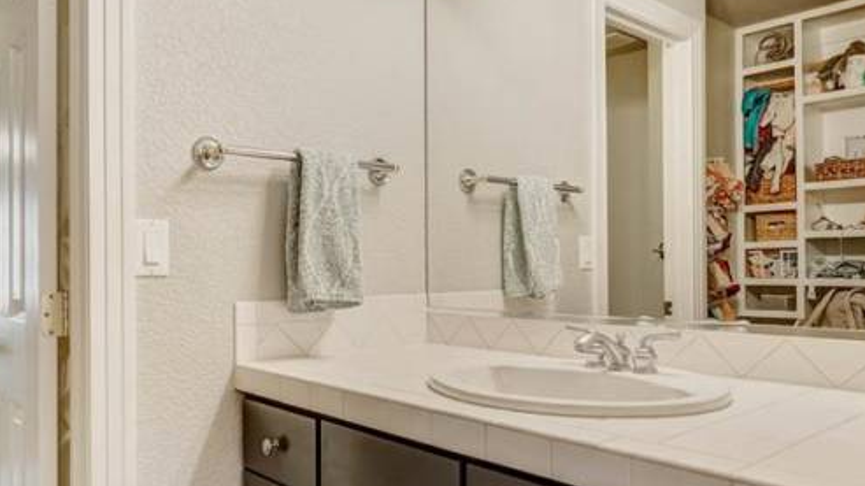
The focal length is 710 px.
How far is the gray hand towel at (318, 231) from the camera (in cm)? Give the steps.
Opposite edges: (320, 150), (325, 311)
Actual span ≈ 36.3 cm
Apparent span = √((325 - 320)² + (311 - 150)²) = 161 px
Depth = focal length · actual span / apparent span = 710 · 36.3 / 161 = 160.1 cm
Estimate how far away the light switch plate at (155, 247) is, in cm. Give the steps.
Opposite edges: (152, 218), (154, 277)
Actual span ≈ 11.8 cm
Apparent span = √((154 - 152)² + (277 - 218)²) = 59 px
Depth = focal length · actual span / apparent span = 710 · 11.8 / 59 = 142.0 cm
